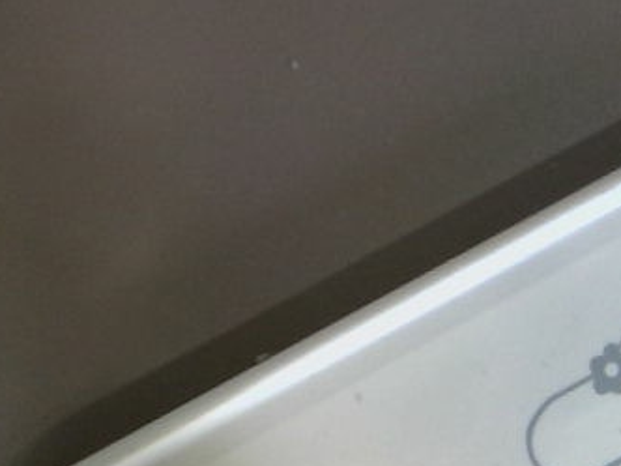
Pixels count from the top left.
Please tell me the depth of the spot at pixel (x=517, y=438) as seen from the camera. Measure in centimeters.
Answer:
around 18.8 cm
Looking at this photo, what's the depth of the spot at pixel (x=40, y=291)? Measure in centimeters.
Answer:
around 17.3 cm
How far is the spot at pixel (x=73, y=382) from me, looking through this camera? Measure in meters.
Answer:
around 0.175 m
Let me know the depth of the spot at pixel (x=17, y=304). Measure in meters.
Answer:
around 0.172 m
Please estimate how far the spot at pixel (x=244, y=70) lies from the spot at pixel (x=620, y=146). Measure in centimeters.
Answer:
around 8.2 cm
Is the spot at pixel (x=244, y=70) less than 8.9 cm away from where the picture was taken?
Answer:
no
